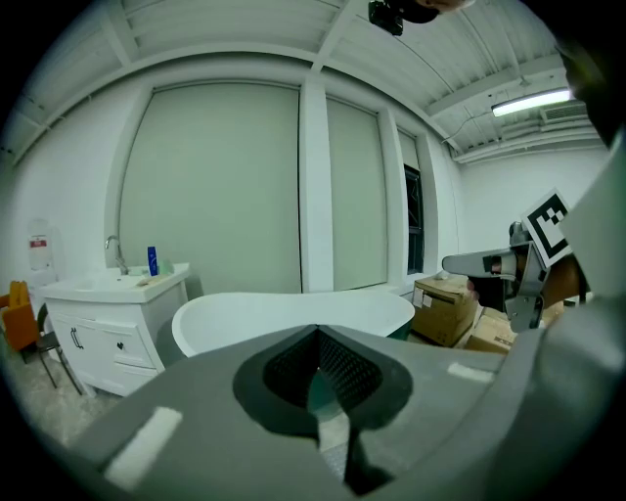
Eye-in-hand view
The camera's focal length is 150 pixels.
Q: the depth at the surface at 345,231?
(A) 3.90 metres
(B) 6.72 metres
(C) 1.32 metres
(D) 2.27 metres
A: C
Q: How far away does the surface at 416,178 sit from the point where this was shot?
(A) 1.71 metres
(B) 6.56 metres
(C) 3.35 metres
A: A
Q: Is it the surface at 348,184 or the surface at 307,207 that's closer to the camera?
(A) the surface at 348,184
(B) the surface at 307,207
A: B
